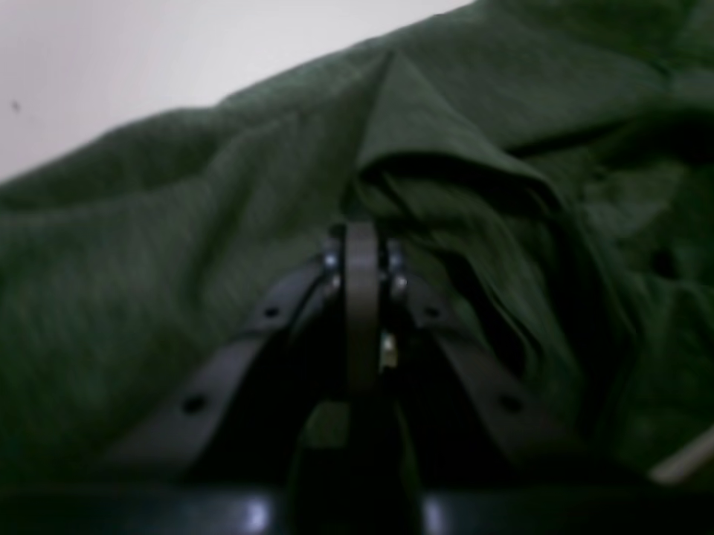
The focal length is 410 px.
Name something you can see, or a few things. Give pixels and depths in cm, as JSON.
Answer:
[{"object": "t-shirt", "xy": [97, 244], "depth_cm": 11.9}]

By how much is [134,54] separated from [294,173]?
0.256 feet

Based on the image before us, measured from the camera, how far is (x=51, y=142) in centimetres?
13.9

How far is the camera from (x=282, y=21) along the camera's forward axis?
0.157 meters

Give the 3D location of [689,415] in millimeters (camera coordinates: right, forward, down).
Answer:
(123, 146, 55)

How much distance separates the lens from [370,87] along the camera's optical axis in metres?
0.139

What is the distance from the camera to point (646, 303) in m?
0.143

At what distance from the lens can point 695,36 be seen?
180mm

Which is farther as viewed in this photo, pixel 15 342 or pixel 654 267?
pixel 654 267

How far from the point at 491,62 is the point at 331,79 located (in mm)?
67

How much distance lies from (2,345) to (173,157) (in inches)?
2.81

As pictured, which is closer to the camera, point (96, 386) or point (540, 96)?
point (96, 386)

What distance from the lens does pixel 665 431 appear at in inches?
5.71

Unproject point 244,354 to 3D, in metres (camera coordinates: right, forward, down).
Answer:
(-0.020, 0.073, 0.016)

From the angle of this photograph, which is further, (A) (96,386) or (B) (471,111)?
(B) (471,111)

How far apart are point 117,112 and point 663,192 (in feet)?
0.712

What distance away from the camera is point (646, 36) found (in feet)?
0.574

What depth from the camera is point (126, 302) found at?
0.114 meters
